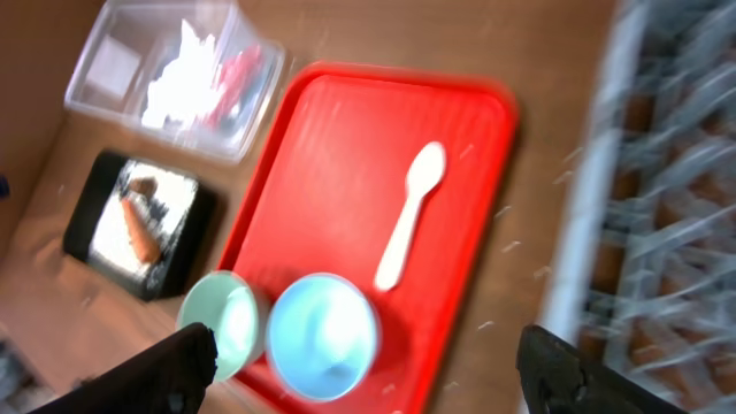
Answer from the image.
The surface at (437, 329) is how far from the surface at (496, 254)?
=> around 0.092 meters
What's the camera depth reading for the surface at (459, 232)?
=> around 0.377 meters
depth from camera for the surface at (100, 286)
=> around 0.598 meters
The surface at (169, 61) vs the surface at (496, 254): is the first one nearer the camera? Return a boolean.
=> false
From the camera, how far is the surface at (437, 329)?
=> around 0.364 meters
